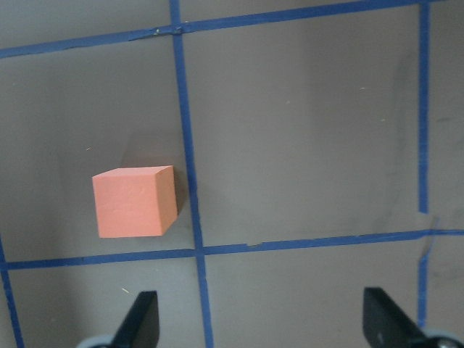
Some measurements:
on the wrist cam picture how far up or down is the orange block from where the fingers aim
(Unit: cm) up: 1.3
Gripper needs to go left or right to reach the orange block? left
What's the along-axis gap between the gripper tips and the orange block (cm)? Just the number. 15.2
